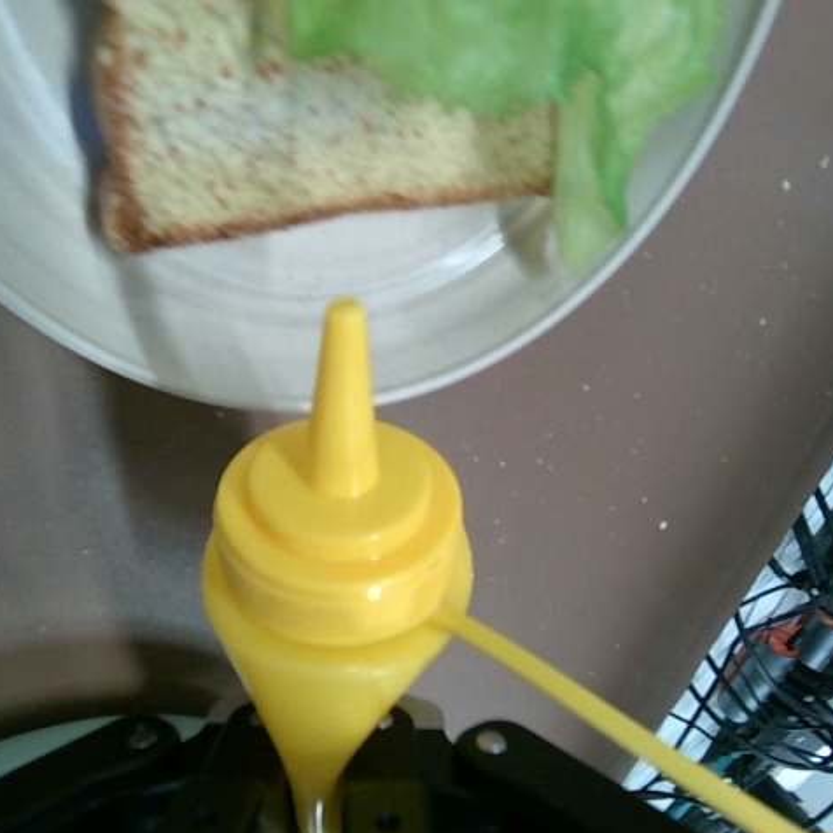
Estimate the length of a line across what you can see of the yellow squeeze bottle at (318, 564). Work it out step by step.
True span ≈ 4.2 cm
Endpoints: (216, 506), (447, 637)
Apparent span = √((447 − 216)² + (637 − 506)²) = 266 px
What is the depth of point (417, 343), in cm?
18.6
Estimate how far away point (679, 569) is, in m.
0.414
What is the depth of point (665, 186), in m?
0.185
